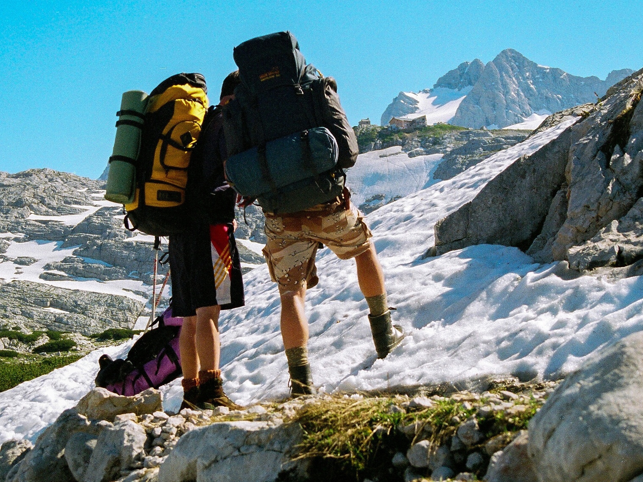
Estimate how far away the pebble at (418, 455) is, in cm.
267.8
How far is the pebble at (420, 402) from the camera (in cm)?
297.9
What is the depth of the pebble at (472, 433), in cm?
263.5
